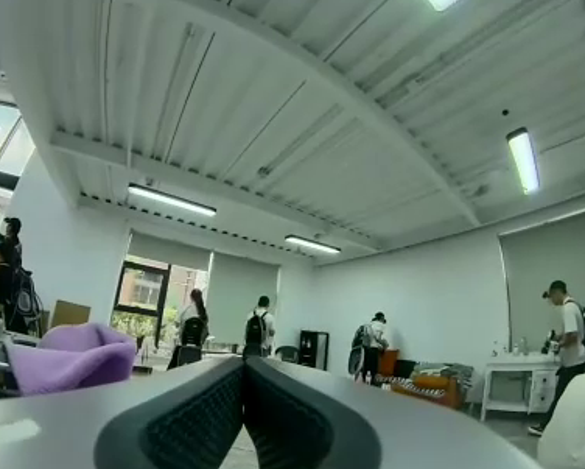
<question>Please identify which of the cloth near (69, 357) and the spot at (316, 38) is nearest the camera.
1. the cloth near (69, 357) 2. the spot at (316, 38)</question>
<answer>1</answer>
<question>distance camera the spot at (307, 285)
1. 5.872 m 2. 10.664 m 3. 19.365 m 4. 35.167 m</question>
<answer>1</answer>
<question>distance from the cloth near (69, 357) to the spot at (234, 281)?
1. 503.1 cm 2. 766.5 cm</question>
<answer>1</answer>
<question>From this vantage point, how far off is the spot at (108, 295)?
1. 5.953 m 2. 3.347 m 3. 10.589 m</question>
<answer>2</answer>
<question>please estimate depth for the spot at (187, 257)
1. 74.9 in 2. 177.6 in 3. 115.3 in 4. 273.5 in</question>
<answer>2</answer>
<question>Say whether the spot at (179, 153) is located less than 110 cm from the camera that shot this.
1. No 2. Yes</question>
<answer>1</answer>
